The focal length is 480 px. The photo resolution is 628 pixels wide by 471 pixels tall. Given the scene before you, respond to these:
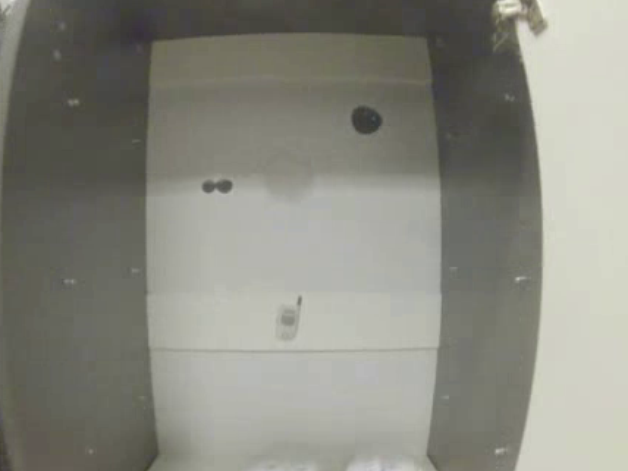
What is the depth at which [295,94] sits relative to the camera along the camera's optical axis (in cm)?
54.8

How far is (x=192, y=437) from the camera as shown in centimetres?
53.6

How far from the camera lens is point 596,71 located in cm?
21.6

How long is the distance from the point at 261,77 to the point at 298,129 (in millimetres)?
87

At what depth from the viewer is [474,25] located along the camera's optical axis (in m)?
0.39

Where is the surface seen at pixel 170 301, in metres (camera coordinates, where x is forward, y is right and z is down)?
(0.537, -0.166, 0.086)

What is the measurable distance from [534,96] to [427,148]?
26.3cm

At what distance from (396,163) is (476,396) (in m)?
0.31

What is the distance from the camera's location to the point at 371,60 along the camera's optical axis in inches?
21.72

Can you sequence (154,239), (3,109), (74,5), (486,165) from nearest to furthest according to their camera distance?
(3,109), (74,5), (486,165), (154,239)

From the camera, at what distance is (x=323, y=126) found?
550 millimetres

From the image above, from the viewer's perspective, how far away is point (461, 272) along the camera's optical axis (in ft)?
1.54

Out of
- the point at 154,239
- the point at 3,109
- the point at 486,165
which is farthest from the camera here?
the point at 154,239

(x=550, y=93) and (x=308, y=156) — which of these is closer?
(x=550, y=93)

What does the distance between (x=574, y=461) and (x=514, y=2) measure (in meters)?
0.34

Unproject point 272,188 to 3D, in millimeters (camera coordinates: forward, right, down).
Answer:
(546, -47, -62)

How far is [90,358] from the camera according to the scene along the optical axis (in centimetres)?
35.3

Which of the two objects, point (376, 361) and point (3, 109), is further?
point (376, 361)

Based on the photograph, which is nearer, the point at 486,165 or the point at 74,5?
the point at 74,5

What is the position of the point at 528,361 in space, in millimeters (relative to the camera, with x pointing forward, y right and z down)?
(296, 149, 94)

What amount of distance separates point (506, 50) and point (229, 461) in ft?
1.87

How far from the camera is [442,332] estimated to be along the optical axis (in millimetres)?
538

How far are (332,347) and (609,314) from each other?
1.233ft
